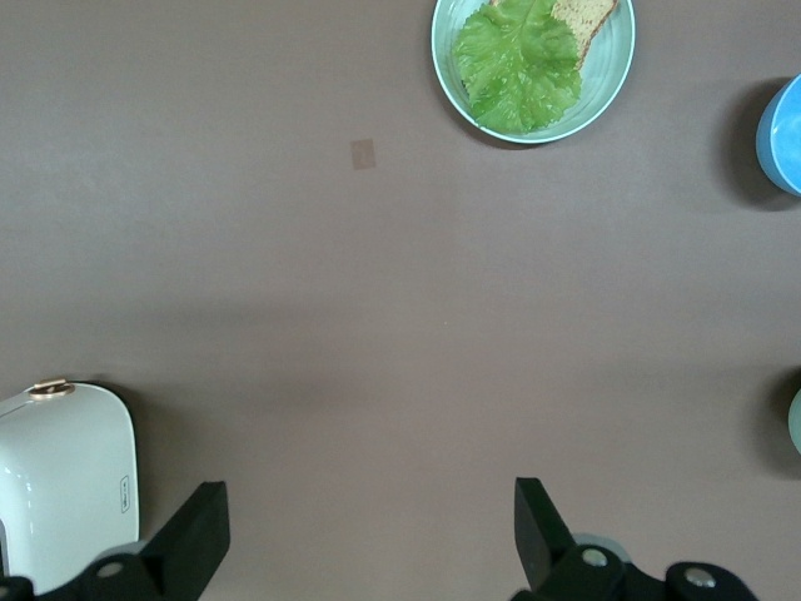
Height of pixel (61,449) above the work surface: 11.2 cm
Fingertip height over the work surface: 37.8 cm
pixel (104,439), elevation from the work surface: 6.0 cm
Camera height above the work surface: 53.0 cm
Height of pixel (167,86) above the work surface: 0.0 cm
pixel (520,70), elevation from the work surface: 3.6 cm
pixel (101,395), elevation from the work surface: 2.8 cm
